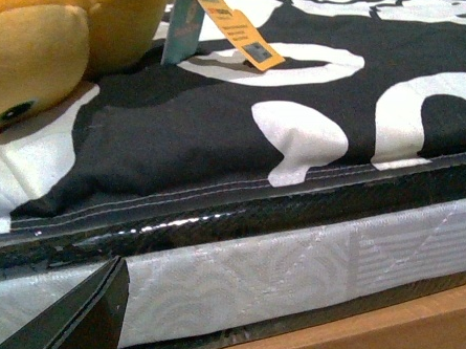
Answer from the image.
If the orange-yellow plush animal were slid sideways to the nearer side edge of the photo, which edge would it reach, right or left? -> Left.
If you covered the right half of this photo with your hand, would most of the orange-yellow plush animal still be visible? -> Yes.
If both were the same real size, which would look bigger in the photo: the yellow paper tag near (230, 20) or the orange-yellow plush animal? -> The orange-yellow plush animal.
